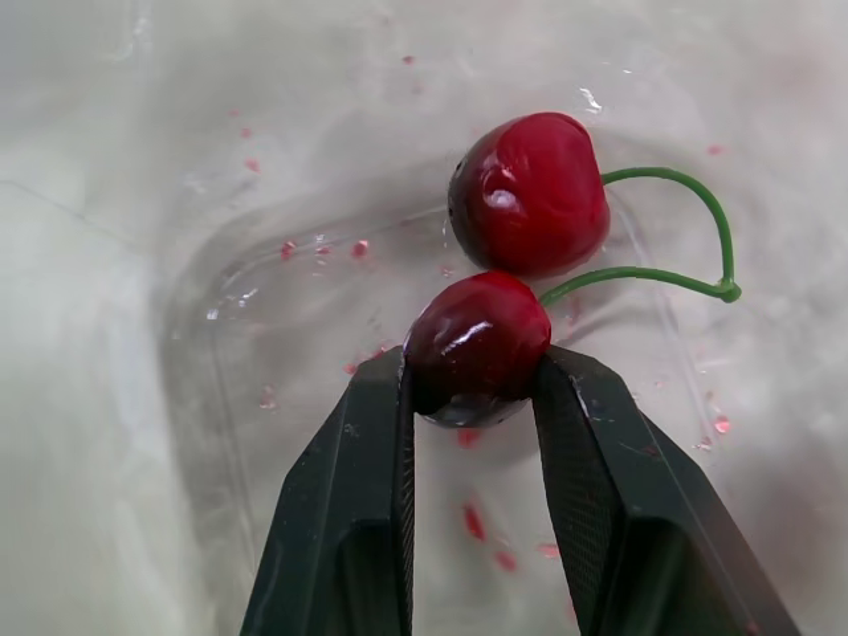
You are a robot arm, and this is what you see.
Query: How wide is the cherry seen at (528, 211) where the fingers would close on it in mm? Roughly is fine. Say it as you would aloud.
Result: Thirty millimetres.
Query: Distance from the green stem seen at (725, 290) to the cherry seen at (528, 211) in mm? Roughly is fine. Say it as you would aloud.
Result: Fifty-five millimetres.
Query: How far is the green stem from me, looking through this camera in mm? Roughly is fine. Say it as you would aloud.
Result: One hundred sixteen millimetres.
